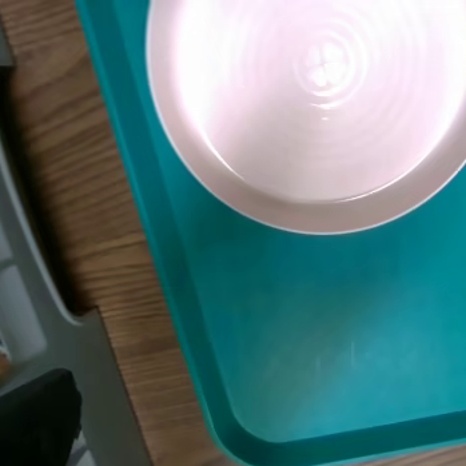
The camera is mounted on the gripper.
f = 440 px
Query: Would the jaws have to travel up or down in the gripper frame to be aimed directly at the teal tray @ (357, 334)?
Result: down
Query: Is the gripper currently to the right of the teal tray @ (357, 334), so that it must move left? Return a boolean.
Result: False
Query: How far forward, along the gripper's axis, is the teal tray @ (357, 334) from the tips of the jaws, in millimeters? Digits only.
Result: 160
